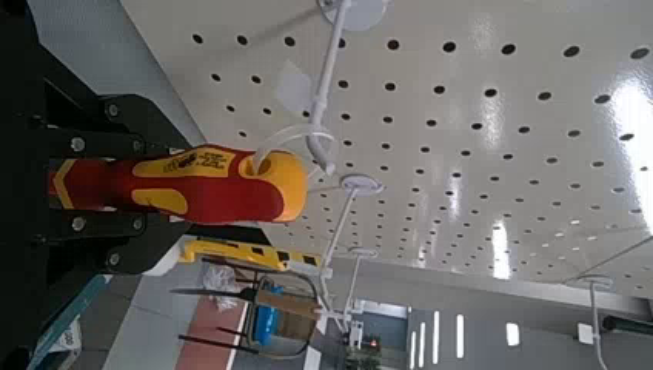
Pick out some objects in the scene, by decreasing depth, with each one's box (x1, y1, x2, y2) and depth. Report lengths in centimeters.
clear plastic bag: [203, 265, 240, 313]; 262.3 cm
chair: [172, 259, 320, 359]; 232.7 cm
white metal hook: [578, 274, 613, 370]; 39.9 cm
white perforated panel: [123, 0, 653, 298]; 22.3 cm

